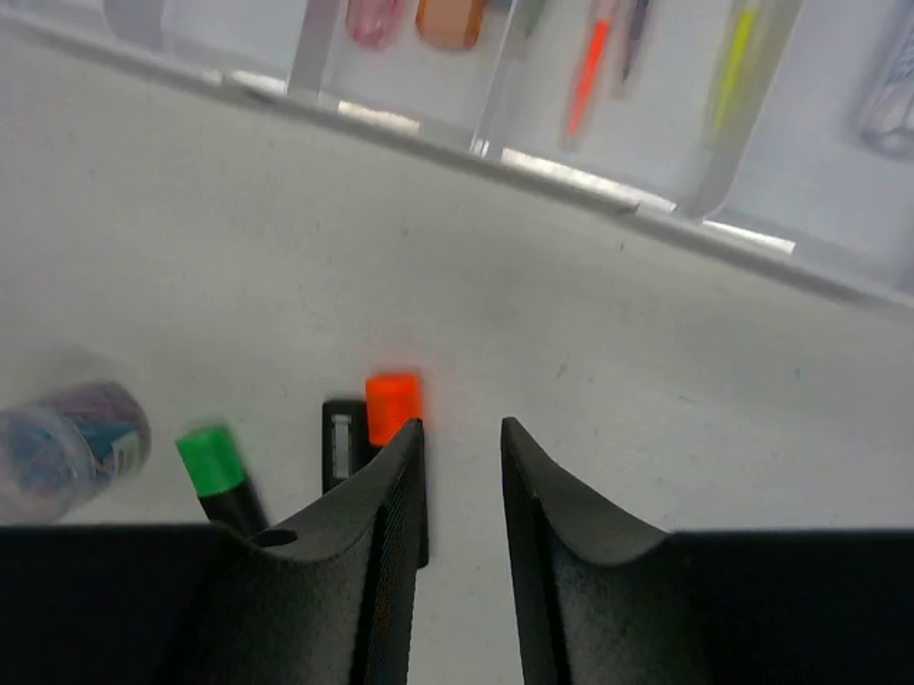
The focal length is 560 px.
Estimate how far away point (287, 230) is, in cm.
27.4
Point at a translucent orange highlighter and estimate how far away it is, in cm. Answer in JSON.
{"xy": [597, 46], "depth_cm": 23.5}
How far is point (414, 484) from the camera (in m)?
0.119
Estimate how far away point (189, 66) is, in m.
0.225
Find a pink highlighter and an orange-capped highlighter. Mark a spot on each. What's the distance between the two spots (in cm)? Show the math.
Pink highlighter: pixel (379, 22), depth ≈ 23.8 cm
Orange-capped highlighter: pixel (392, 393), depth ≈ 27.2 cm
Difference across the image ≈ 16.1 cm
Depth difference = 27.2 - 23.8 = 3.4 cm
Distance = sqrt(difference across the image^2 + depth difference^2) = sqrt(16.1^2 + 3.4^2) = 16.5 cm
